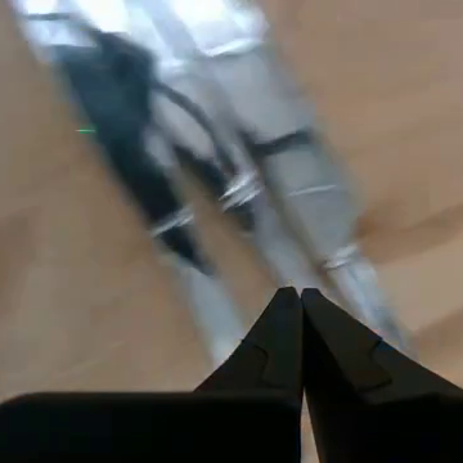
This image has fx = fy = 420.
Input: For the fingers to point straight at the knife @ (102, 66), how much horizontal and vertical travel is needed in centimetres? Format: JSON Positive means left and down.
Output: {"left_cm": 4.8, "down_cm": -6.0}
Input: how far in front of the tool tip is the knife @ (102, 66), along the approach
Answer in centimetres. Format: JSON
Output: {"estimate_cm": 1.2}
